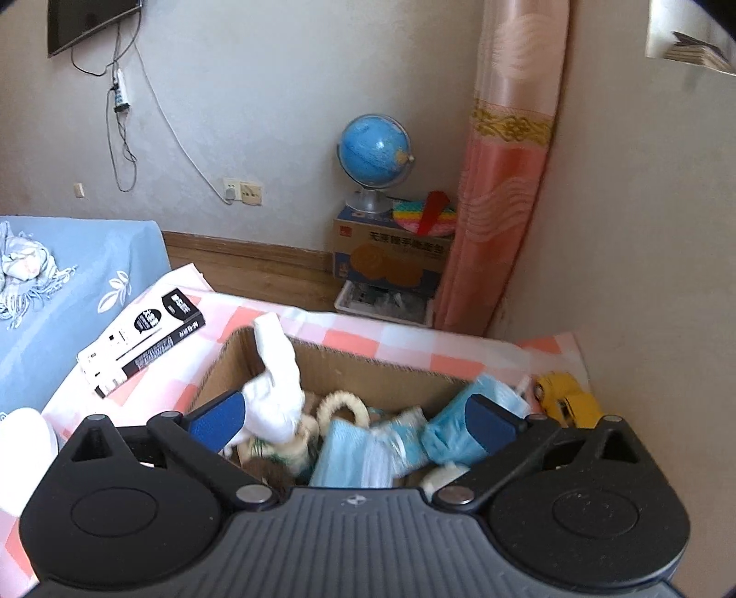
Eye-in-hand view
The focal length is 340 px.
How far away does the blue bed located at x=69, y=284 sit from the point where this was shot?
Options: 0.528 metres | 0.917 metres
0.528 metres
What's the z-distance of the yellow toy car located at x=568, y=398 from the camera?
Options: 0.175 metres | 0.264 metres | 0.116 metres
0.264 metres
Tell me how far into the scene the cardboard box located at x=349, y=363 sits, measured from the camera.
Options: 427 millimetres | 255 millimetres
255 millimetres
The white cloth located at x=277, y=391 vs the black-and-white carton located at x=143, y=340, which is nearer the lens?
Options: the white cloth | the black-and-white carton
the white cloth
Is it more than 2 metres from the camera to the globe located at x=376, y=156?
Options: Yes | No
No
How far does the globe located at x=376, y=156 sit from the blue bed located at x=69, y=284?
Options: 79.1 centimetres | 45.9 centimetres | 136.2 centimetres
79.1 centimetres
